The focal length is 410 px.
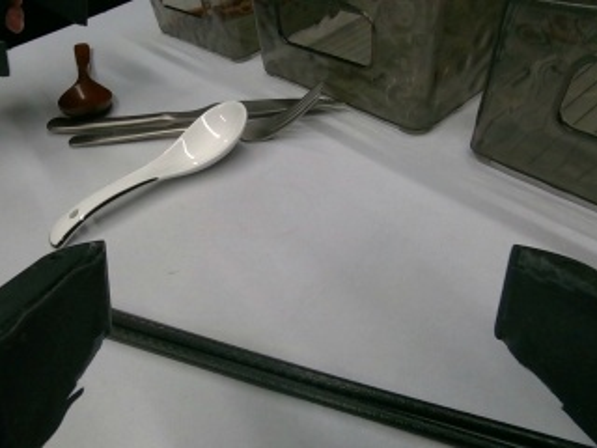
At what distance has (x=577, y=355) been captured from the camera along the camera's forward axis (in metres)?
0.072

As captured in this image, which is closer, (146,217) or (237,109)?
(146,217)

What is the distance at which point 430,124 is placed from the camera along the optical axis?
235 mm

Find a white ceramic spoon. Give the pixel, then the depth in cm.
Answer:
(172, 159), 23.7 cm

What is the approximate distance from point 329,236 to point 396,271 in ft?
0.117

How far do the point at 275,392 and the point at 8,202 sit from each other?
22.2 centimetres

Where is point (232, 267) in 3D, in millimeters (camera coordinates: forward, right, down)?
(189, -31, 21)

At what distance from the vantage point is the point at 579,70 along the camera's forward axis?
161mm

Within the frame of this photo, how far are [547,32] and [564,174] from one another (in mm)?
61

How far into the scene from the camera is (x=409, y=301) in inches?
6.52

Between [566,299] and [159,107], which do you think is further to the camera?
[159,107]

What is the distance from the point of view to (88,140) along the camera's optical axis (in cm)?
28.0

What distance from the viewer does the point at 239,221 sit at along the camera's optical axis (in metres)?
0.209

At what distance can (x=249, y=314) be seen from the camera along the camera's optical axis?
17.0 centimetres

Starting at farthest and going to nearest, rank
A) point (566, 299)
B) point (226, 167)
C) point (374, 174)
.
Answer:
1. point (226, 167)
2. point (374, 174)
3. point (566, 299)

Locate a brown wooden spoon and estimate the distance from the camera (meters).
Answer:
(84,90), 0.302 meters

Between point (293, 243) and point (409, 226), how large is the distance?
0.054 meters

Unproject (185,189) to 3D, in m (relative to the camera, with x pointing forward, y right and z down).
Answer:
(0.233, -0.066, -0.020)

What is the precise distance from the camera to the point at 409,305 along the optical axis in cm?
16.4
